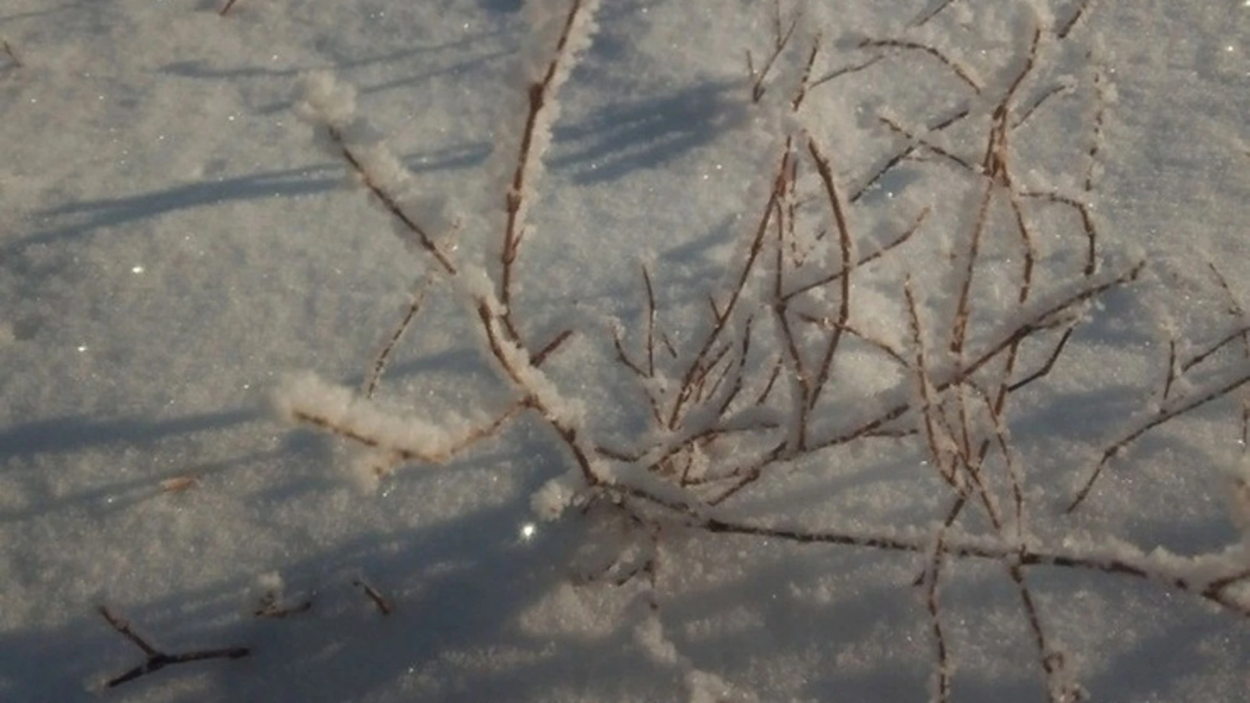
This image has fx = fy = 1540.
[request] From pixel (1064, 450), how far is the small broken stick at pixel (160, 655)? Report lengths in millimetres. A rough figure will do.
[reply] 447
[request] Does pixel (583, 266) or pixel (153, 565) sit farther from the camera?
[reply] pixel (583, 266)
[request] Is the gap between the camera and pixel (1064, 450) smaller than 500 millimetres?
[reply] no
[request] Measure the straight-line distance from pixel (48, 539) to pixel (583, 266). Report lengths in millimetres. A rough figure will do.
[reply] 314
